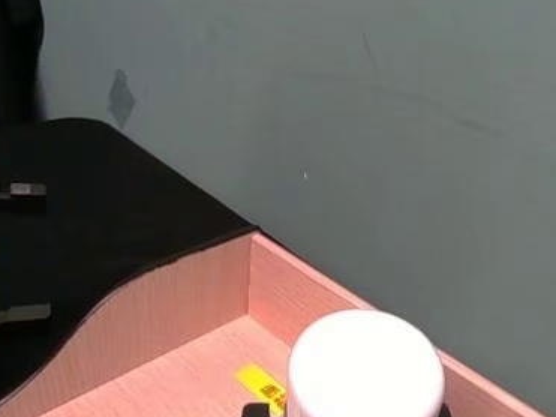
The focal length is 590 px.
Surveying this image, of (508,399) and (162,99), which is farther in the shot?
(162,99)

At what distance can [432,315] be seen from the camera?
459 mm

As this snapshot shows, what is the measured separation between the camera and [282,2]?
495mm

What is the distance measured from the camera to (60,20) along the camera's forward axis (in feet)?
2.761

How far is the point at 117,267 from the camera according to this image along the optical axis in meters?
0.523

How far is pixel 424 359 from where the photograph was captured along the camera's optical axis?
12.6 centimetres

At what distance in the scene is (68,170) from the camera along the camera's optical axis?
2.227 feet

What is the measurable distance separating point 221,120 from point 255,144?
0.055m

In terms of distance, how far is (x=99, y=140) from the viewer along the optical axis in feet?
2.503

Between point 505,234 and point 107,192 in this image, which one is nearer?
point 505,234

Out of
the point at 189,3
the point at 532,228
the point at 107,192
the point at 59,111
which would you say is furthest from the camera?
the point at 59,111

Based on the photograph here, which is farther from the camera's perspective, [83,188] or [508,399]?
[83,188]

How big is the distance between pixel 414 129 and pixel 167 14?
1.092 ft

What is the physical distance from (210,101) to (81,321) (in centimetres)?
38.5

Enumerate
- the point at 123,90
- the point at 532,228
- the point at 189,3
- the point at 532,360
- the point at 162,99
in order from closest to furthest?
the point at 532,228 → the point at 532,360 → the point at 189,3 → the point at 162,99 → the point at 123,90

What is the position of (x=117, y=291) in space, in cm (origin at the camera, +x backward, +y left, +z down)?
(-27.2, 7.2, 3.8)

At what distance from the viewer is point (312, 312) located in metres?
0.296

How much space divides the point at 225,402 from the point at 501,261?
8.65 inches

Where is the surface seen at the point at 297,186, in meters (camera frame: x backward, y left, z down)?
(-0.545, -0.018, -0.020)

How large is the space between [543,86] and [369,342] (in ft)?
0.889

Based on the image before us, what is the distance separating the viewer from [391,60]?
1.390ft

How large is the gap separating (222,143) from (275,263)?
1.084ft

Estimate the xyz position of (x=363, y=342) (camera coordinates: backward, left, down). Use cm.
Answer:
(-13.0, -1.9, 3.0)
